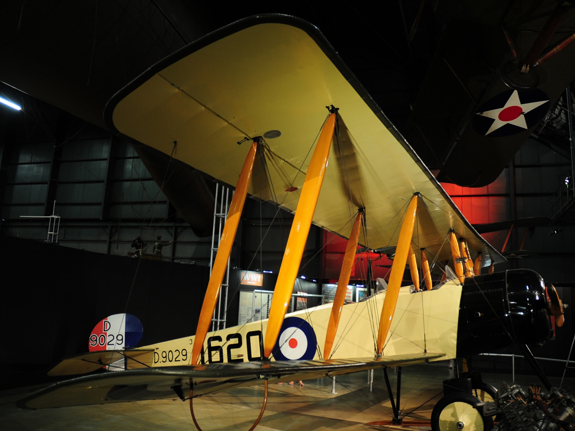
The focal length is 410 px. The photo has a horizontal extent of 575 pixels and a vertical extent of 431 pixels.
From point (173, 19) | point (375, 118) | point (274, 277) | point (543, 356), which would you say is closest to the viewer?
point (375, 118)

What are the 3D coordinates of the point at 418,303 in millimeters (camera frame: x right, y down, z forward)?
(1743, 1174, 5413)

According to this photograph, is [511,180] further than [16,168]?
No

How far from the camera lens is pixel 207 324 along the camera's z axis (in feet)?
11.6

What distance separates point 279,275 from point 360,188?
2.26 meters

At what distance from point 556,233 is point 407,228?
11.3 meters

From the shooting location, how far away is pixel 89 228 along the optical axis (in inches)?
776

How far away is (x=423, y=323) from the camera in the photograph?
530cm

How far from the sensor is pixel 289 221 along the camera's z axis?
58.4 feet

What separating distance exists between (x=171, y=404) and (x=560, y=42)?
25.0 ft

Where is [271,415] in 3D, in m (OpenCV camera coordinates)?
(-0.23, 2.88, 5.85)

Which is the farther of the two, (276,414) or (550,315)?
(276,414)

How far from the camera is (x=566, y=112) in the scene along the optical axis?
1306 cm

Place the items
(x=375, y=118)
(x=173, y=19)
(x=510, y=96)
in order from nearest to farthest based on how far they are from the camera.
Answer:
(x=375, y=118)
(x=173, y=19)
(x=510, y=96)

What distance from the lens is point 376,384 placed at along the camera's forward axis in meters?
9.47

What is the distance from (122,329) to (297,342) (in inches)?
167

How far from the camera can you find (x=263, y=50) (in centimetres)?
267

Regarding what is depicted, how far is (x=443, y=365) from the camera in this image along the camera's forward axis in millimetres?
13549

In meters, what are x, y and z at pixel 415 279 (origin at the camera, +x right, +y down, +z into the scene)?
(2.15, 1.07, 6.81)

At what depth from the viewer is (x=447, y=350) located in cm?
495

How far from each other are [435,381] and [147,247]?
13.6 metres

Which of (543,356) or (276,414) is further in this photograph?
(543,356)

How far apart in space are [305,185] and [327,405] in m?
4.90
